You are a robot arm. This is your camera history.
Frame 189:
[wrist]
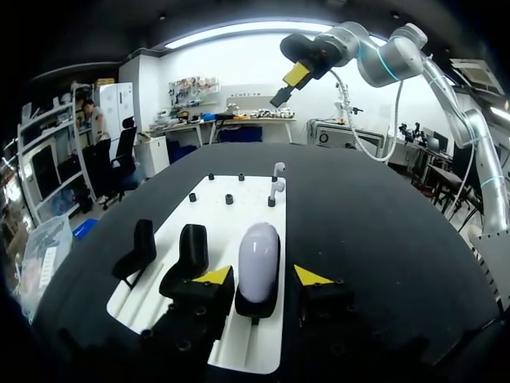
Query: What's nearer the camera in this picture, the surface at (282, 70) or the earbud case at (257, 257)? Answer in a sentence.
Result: From the camera's viewpoint, the closer of the surface at (282, 70) and the earbud case at (257, 257) is the earbud case at (257, 257).
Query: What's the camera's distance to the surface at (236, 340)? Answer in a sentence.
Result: By my estimate, the surface at (236, 340) is 0.3 feet from the camera.
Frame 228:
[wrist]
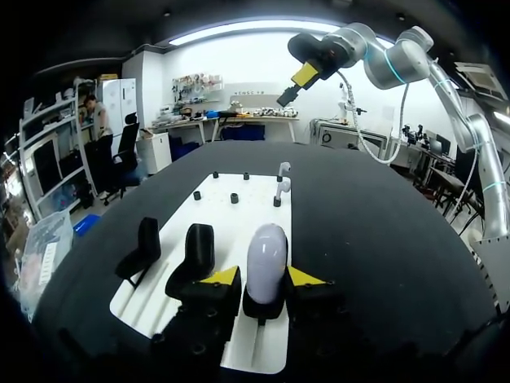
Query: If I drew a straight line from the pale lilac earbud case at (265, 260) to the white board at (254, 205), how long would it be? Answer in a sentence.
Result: The straight-line distance between the pale lilac earbud case at (265, 260) and the white board at (254, 205) is 0.5 feet.
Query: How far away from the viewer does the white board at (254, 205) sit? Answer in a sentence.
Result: Seen from the camera, the white board at (254, 205) lies at a depth of 0.8 feet.
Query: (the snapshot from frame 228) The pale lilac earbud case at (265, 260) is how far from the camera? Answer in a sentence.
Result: The distance between the camera and the pale lilac earbud case at (265, 260) comes out to 0.3 feet.
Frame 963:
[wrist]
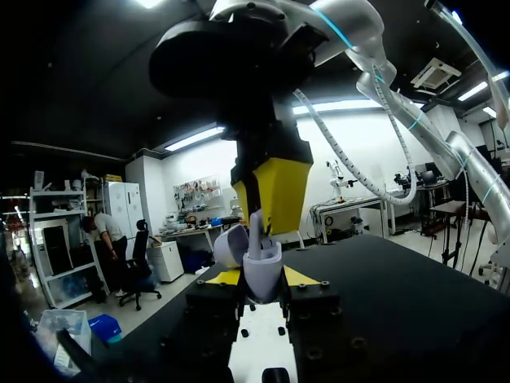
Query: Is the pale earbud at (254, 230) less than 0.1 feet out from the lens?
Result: no
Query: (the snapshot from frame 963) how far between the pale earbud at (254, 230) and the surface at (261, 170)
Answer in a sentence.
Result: The Euclidean distance from the pale earbud at (254, 230) to the surface at (261, 170) measures 0.1 feet.
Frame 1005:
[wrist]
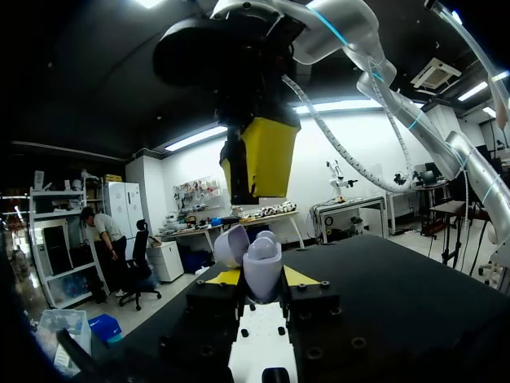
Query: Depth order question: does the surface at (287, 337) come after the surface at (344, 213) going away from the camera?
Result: no
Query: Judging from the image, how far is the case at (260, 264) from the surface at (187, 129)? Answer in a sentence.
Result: The case at (260, 264) and the surface at (187, 129) are 12.1 feet apart.
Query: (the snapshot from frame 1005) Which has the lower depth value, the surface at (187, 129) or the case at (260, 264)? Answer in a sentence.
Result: The surface at (187, 129) and the case at (260, 264) differ in depth, and the closer of them is the case at (260, 264).
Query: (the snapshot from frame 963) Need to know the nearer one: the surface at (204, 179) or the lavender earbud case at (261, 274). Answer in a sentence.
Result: Of the lavender earbud case at (261, 274) and the surface at (204, 179), the one nearer the lens is the lavender earbud case at (261, 274).
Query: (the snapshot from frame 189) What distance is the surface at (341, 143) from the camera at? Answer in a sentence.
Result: The distance between the lens and the surface at (341, 143) is 8.8 feet.
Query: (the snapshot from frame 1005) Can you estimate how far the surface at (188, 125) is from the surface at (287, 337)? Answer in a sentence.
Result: Going straight from the surface at (287, 337) to the surface at (188, 125) covers 12.2 feet.
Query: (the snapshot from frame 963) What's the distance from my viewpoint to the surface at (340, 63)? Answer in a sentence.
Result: The surface at (340, 63) lies at roughly 7.5 feet from the camera.
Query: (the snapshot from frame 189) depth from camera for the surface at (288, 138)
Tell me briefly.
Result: The surface at (288, 138) is at a depth of 9.2 feet.
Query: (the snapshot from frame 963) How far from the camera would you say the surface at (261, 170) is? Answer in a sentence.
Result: Along the camera's viewing axis, the surface at (261, 170) is 0.3 feet out.
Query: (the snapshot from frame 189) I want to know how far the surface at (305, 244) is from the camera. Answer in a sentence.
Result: The z-distance from the camera to the surface at (305, 244) is 0.6 feet.
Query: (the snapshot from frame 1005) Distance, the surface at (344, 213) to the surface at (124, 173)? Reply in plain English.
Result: Straight-line distance, the surface at (344, 213) to the surface at (124, 173): 15.9 feet.
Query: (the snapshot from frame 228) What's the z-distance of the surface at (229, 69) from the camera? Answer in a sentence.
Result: The surface at (229, 69) lies at roughly 8.3 feet from the camera.
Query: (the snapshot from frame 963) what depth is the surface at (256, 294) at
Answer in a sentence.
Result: From the lens, the surface at (256, 294) is about 0.3 feet away.
